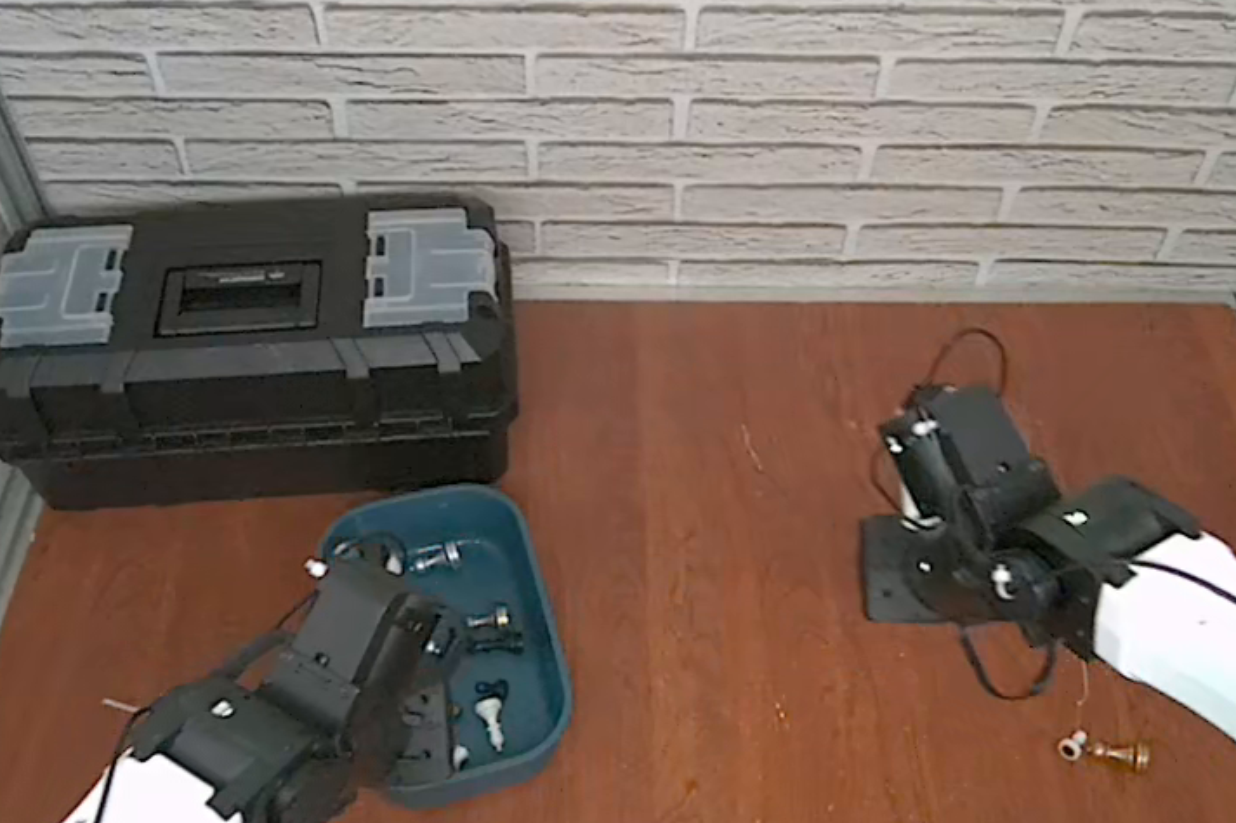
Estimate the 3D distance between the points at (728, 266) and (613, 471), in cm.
27.0
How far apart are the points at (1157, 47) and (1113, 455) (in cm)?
35.0
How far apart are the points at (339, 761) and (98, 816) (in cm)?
11.5
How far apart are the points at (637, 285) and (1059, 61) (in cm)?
43.7
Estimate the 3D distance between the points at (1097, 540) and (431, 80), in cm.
71.9
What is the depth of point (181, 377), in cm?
95.2
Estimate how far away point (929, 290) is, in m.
1.267
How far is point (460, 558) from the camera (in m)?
1.020
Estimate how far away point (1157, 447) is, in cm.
111.9
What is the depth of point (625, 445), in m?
1.122
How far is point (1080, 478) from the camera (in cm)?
109.7
